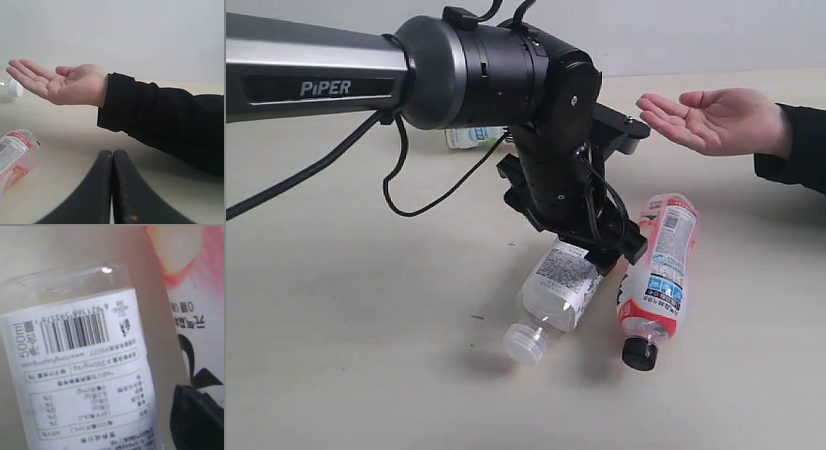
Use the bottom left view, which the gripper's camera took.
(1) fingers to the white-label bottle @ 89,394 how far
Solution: 0.3 inches
